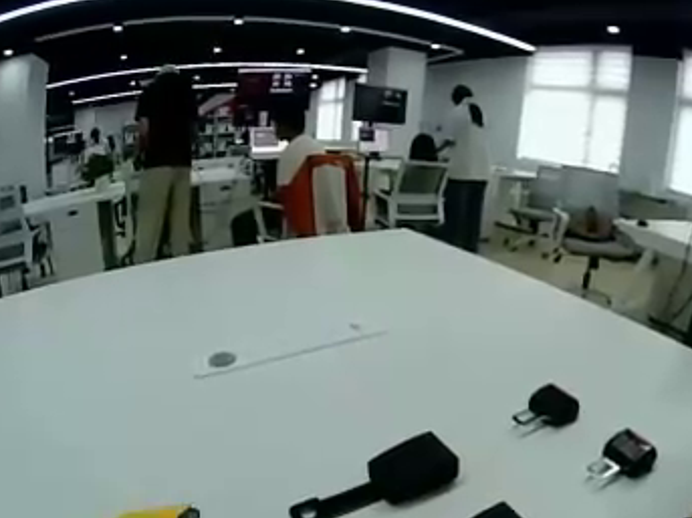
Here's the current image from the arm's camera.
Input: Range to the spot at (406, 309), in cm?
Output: 74.7 centimeters
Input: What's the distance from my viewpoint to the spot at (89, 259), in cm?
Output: 275.2 centimeters
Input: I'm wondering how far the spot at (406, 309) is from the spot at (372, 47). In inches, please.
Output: 260.1 inches
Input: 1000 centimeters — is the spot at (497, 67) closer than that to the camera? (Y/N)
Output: Y
